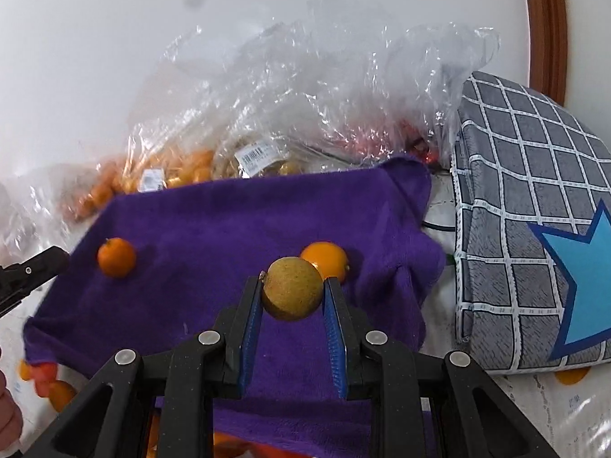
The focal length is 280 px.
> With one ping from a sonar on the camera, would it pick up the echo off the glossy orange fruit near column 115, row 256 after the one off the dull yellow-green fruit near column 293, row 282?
Yes.
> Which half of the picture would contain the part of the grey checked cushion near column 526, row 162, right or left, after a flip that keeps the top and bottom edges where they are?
Left.
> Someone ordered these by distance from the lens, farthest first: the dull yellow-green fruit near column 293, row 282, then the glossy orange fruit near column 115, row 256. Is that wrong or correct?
Wrong.
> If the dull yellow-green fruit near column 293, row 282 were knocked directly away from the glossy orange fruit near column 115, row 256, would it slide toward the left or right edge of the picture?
Right.
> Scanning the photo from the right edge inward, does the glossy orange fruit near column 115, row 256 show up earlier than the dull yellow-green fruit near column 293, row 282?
No.
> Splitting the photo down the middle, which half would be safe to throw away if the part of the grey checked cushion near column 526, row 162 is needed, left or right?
Left.
